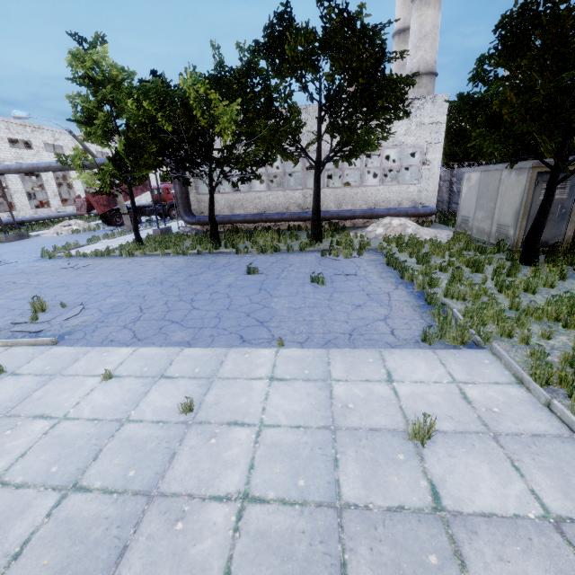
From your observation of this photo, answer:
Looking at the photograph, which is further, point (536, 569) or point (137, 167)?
point (137, 167)

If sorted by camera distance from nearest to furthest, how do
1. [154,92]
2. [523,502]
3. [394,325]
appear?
[523,502]
[394,325]
[154,92]

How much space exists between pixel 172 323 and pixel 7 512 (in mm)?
4366

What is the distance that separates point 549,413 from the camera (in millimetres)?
3932

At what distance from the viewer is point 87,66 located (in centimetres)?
1323

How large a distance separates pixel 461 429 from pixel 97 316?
27.9 feet

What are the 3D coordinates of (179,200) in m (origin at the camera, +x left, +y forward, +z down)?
(7.37, 19.58, -5.90)

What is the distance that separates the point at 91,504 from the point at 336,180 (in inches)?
1220

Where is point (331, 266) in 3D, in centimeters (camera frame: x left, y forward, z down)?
(-172, 1136, -83)

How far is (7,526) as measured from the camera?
2.90 metres

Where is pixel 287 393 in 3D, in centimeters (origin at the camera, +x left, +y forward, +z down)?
(-1, 457, 168)

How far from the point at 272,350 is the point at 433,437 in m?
3.08

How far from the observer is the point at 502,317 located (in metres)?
6.08

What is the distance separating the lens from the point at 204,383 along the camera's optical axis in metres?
4.90

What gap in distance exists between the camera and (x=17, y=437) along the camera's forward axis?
157 inches

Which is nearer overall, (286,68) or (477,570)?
(477,570)

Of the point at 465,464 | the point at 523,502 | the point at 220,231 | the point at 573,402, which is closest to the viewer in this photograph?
the point at 523,502

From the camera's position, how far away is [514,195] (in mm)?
11898

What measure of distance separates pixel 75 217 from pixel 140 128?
31.3 m

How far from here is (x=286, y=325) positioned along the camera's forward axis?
6762 millimetres

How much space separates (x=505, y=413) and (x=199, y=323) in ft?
20.0

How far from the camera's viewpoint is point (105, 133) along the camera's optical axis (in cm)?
1414

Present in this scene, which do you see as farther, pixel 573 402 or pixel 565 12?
pixel 565 12
